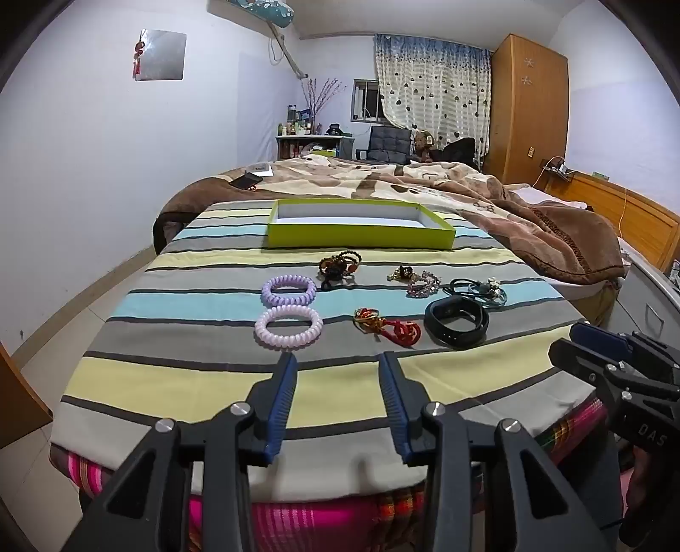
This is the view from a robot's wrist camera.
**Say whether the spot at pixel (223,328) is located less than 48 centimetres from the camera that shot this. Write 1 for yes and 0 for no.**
1

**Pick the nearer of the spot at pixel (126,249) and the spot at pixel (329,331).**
The spot at pixel (329,331).

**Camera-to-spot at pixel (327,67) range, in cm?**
About 218.5 centimetres.

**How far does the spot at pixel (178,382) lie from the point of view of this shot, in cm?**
About 15.2 centimetres.

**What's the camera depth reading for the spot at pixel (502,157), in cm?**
About 165.2 centimetres.

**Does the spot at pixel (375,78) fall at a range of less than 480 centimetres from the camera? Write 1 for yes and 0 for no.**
1

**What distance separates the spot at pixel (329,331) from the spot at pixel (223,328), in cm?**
About 9.1 centimetres.

